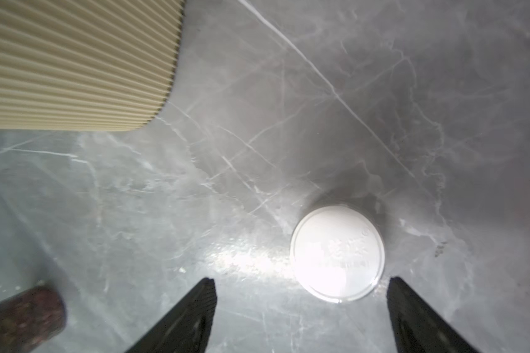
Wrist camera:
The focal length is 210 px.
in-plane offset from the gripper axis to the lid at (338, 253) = Right: 28 mm; down: 21 mm.
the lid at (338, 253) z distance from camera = 140 mm.
